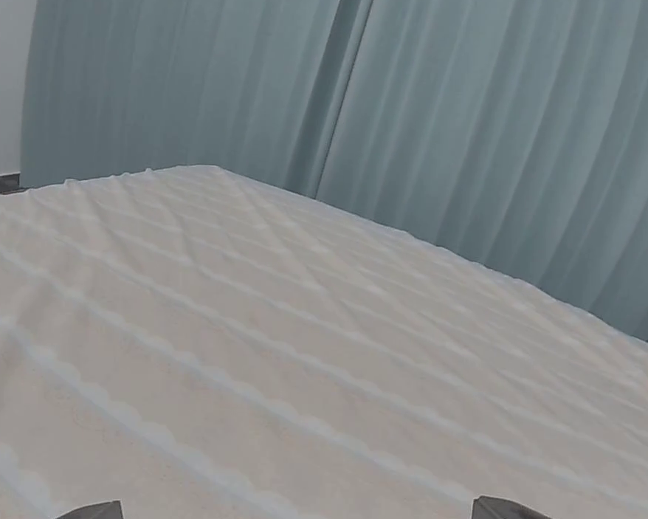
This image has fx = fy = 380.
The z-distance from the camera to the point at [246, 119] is 4.3 feet.
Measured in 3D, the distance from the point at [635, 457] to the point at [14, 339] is 2.1 feet.
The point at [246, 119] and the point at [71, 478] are 4.3 feet apart.
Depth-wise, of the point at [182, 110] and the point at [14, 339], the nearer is the point at [14, 339].
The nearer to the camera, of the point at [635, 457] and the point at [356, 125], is the point at [635, 457].
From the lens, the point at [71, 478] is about 0.5 feet away.
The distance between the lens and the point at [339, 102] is 4.0 feet.
